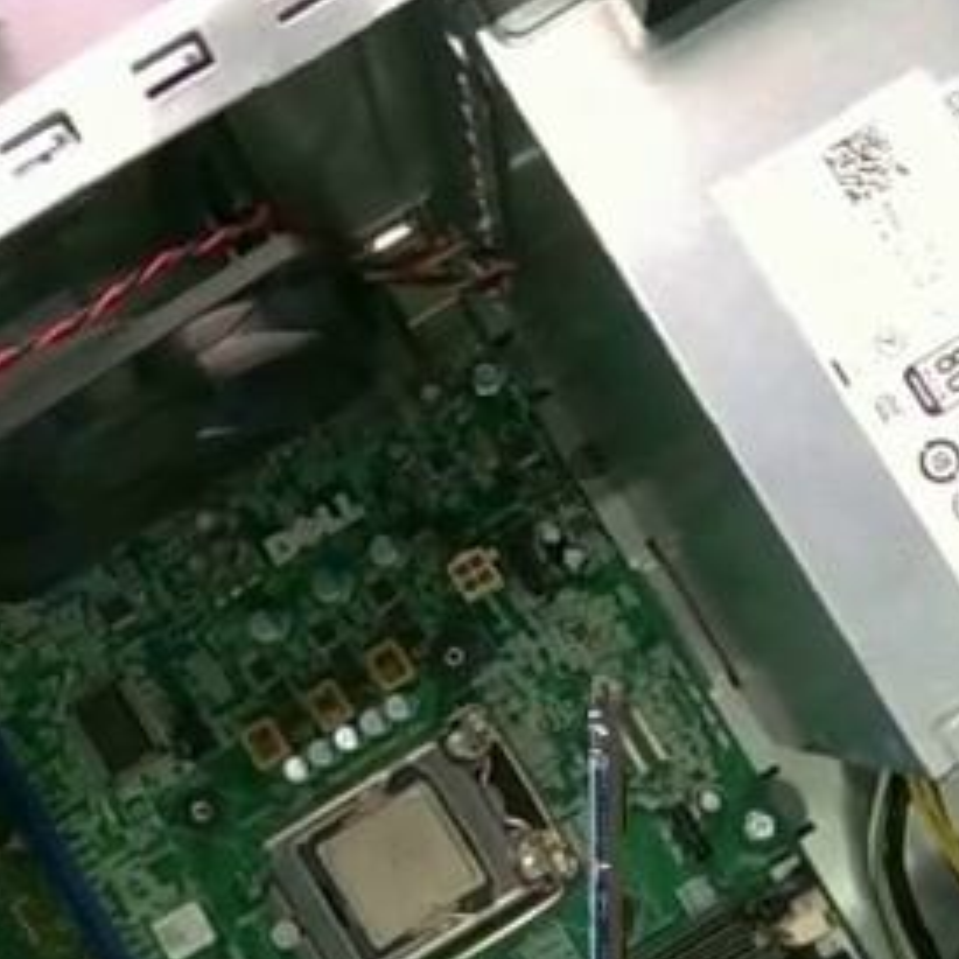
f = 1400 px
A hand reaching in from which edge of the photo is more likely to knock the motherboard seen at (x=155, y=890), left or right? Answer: Left.
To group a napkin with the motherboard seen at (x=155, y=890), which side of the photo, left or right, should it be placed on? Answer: Left.
